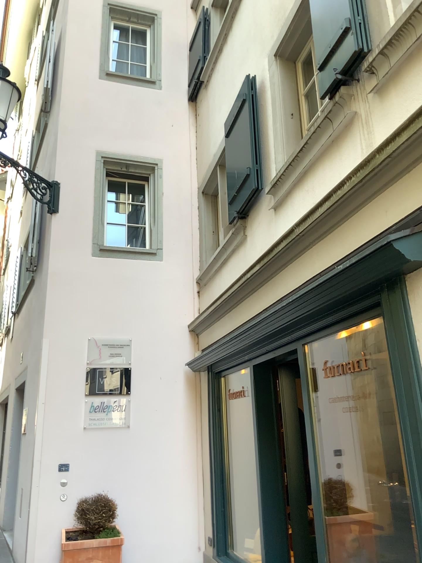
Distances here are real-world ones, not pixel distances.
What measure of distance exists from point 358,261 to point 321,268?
0.69 meters

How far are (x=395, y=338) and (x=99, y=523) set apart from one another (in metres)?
3.53

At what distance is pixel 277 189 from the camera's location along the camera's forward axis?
11.9ft

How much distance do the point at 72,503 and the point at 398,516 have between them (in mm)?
3453

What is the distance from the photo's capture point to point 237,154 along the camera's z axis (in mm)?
4293

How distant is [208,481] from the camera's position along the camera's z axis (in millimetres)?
4922

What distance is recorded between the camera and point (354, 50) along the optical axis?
8.51 ft

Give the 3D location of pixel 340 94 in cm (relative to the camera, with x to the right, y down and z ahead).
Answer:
(76, -109, 275)

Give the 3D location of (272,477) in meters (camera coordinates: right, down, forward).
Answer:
(0.52, 1.68, 3.99)

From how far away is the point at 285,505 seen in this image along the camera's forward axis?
154 inches

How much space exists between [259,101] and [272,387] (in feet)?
8.23

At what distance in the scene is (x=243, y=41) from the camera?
15.8ft

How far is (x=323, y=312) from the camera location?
9.18 ft

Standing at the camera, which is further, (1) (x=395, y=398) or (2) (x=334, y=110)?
(2) (x=334, y=110)

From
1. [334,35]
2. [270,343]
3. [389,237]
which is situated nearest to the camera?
[389,237]

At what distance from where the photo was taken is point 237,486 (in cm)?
480

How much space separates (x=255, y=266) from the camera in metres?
3.69

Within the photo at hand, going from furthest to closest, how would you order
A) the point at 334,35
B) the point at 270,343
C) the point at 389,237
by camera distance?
the point at 270,343
the point at 334,35
the point at 389,237

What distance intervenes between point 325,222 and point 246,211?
1468mm

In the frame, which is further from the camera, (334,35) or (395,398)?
(334,35)

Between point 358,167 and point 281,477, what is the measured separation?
2.76m

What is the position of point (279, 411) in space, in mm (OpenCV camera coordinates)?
(591, 1154, 4121)
